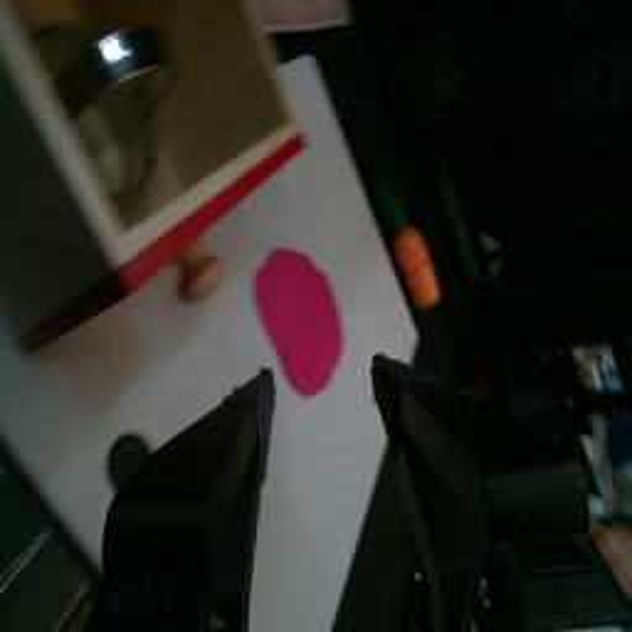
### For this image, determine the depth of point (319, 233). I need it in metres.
The camera is 0.319 m from point (319, 233).

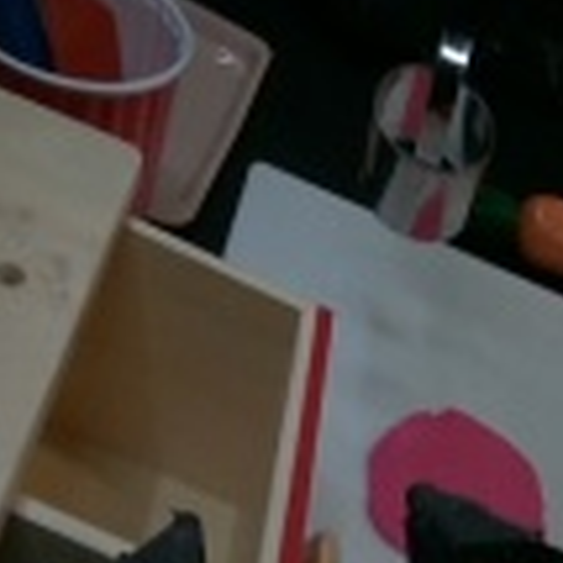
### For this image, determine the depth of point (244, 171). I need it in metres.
The camera is 0.485 m from point (244, 171).

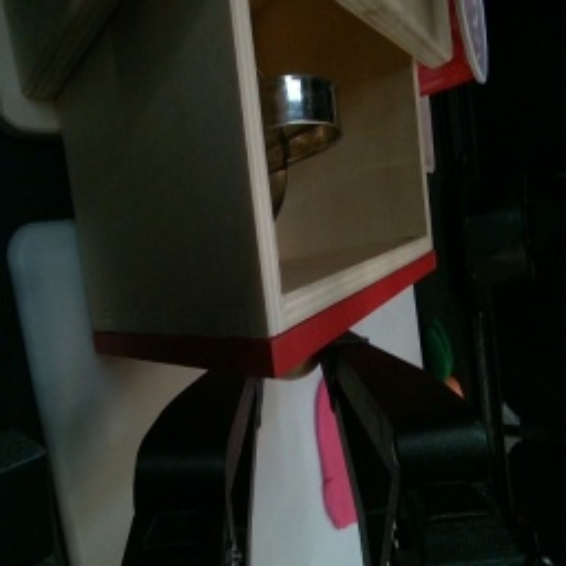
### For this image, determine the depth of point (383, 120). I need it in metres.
The camera is 0.138 m from point (383, 120).

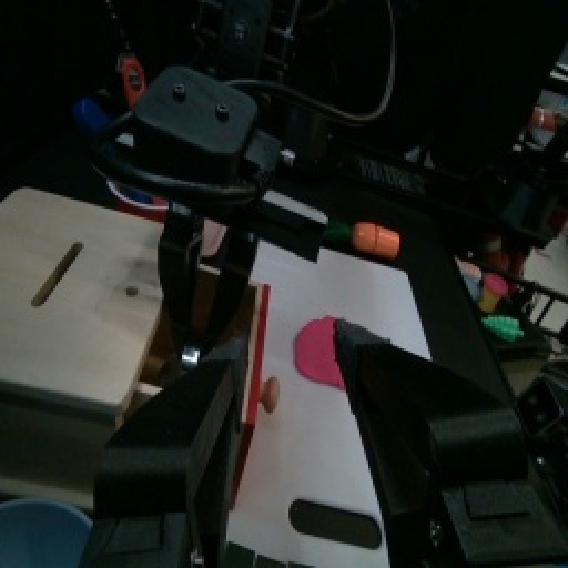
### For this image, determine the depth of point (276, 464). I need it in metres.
The camera is 0.286 m from point (276, 464).

